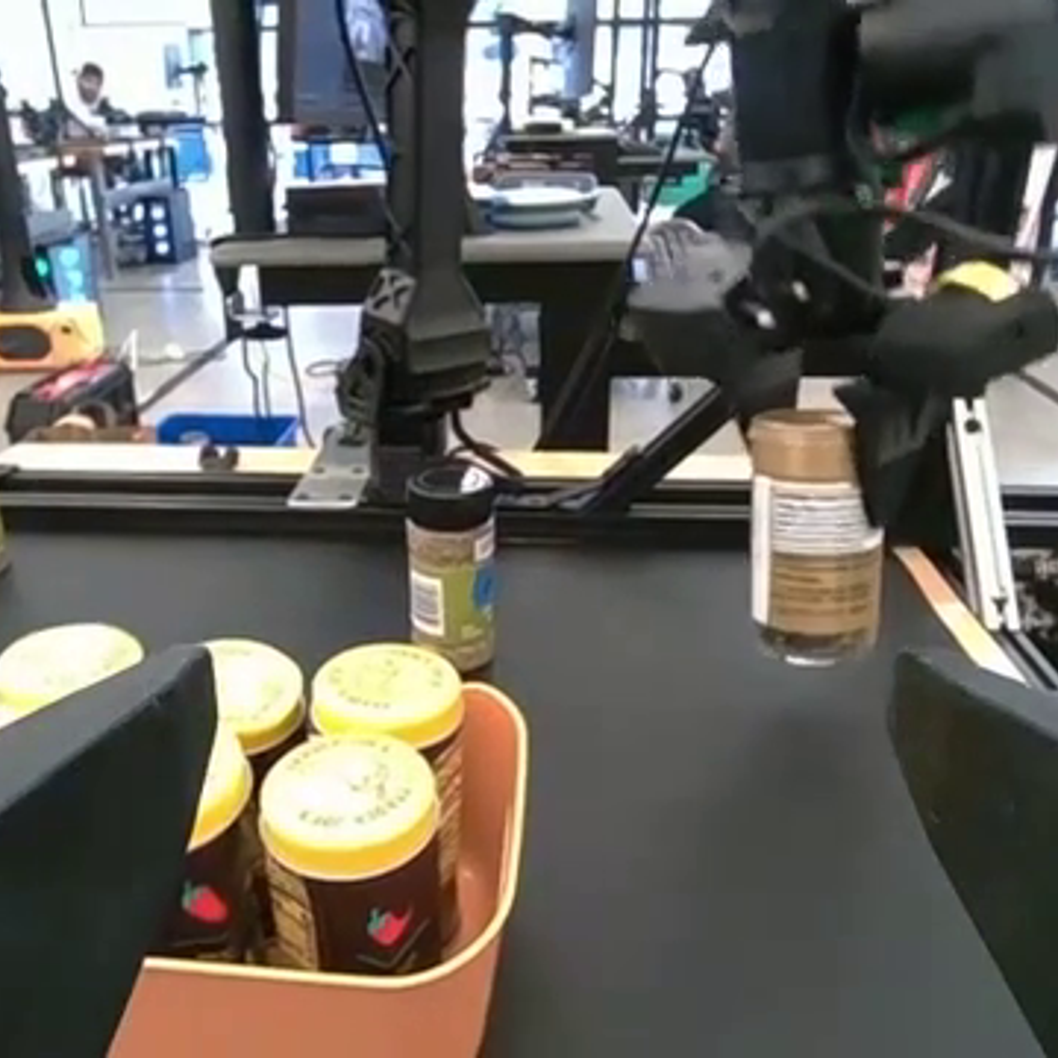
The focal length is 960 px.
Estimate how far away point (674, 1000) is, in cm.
32.9
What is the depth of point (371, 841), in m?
0.248
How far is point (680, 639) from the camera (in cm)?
54.5
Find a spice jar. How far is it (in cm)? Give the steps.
Position in the image: (815, 536)
Edges: (817, 409), (817, 662)
Apparent size = 662 − 409 = 253 px
Physical size ≈ 12.0 cm
Depth = focal length × physical size ÷ apparent size = 960 × 12.0 ÷ 253 = 45.5 cm
